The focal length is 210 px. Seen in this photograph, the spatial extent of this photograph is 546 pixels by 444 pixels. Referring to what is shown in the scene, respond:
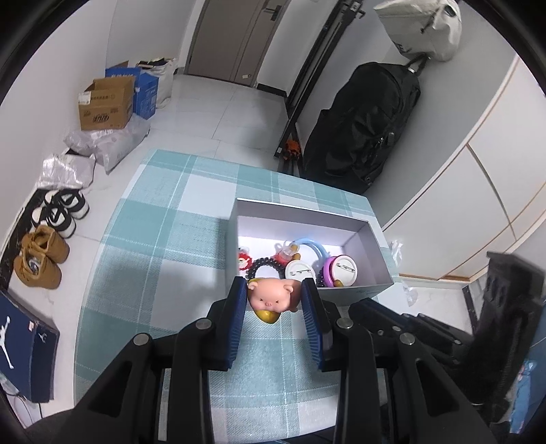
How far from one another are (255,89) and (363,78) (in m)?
2.028

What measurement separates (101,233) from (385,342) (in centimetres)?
81.3

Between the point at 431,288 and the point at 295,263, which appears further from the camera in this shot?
the point at 431,288

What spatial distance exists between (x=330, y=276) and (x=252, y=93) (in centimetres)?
222.0

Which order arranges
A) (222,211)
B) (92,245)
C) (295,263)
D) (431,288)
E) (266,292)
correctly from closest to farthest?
(266,292)
(295,263)
(222,211)
(92,245)
(431,288)

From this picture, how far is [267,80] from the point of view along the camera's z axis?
191.4 cm

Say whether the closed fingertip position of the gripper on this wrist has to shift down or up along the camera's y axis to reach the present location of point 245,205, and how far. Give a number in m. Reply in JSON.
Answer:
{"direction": "up", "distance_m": 0.063}

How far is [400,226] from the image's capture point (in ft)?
1.660

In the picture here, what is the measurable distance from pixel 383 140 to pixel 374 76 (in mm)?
173

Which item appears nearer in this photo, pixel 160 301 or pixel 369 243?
pixel 160 301

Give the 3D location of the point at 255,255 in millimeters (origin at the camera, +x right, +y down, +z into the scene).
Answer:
(-20, 26, 246)

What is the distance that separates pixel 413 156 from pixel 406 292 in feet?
1.401

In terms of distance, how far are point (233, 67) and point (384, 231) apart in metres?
2.309

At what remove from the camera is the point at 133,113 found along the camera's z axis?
0.815 meters

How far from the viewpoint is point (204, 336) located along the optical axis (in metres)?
0.070

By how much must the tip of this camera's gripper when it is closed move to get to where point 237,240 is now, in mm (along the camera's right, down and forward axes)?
(-30, -28, 47)

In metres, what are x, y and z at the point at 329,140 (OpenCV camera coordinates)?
(0.156, -0.253, 0.522)

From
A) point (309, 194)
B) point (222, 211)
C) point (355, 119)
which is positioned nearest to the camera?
point (222, 211)

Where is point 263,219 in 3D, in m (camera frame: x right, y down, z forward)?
(-0.010, -0.014, 0.234)

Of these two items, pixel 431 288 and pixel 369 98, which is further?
pixel 431 288

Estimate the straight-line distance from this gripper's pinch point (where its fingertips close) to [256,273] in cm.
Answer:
10.3

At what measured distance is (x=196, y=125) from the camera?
1128 mm

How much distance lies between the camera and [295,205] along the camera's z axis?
13.04 inches

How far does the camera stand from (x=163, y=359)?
0.205ft

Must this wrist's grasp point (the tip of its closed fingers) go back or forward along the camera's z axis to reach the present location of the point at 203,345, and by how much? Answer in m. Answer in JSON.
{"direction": "back", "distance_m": 0.064}

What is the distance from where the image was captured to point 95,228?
1.823 ft

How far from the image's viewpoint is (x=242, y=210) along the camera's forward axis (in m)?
0.220
